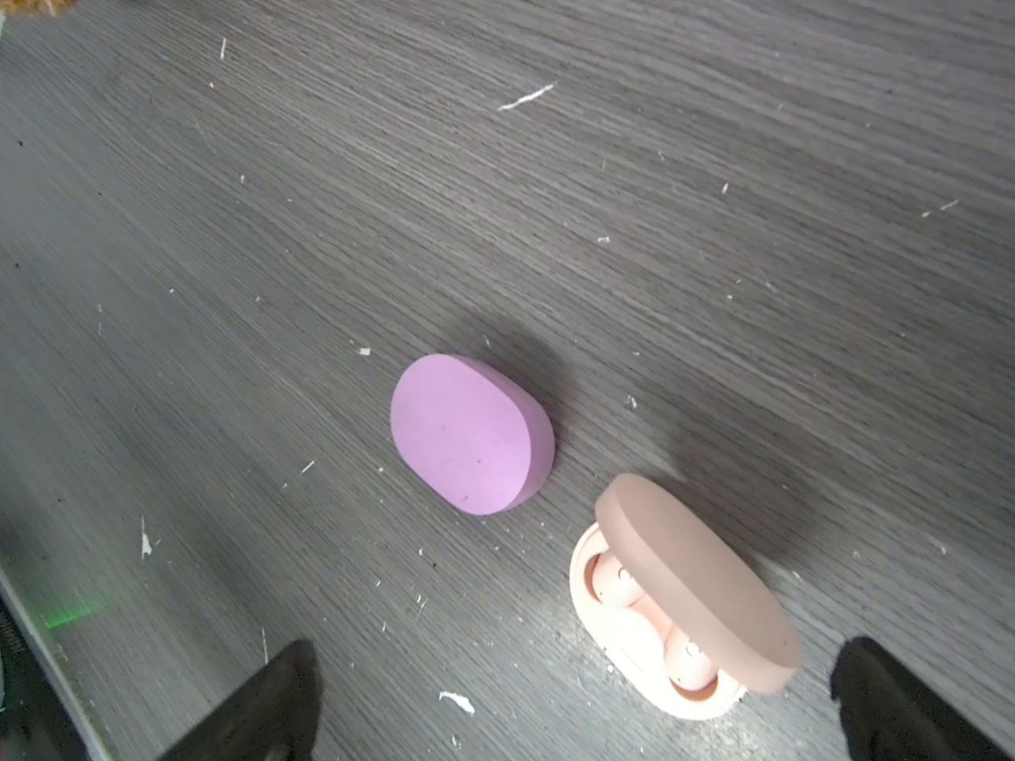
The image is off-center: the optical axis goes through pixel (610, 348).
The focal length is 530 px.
<question>Find the pale peach earbud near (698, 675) in the camera frame (x right, y up, z backward) and report its coordinates in centimetres.</question>
<answer>(3.1, -8.0, -14.5)</answer>
